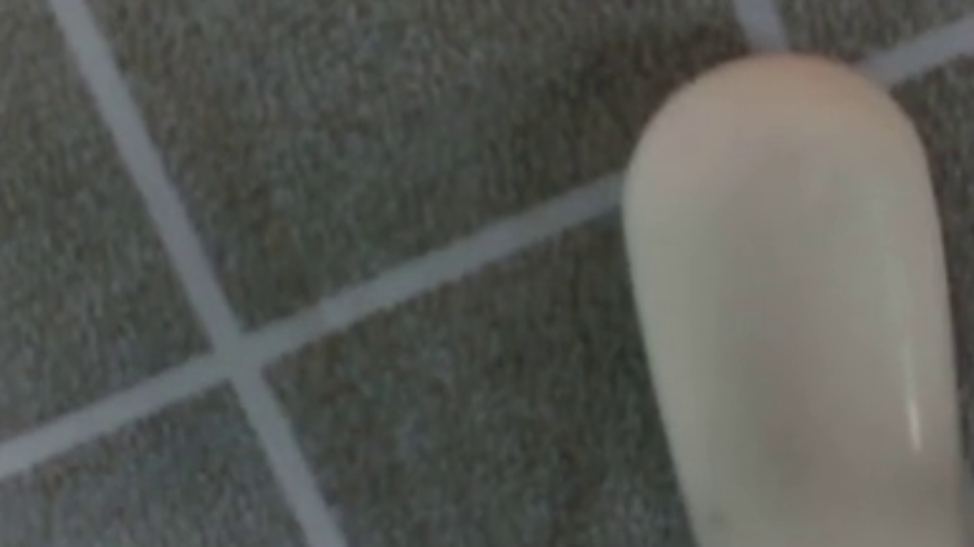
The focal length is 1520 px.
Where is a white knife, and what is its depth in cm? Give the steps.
Pixel: (810, 462)
Opposite edges: (679, 481), (960, 448)
Span in pixels = sqrt((960 - 679)^2 + (481 - 448)^2) = 283 px
Actual span ≈ 2.1 cm
Distance = focal length * actual span / span in pixels = 1520 * 2.1 / 283 = 11.3 cm
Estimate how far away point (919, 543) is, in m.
0.117
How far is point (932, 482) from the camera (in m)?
0.117
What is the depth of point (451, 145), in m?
0.128
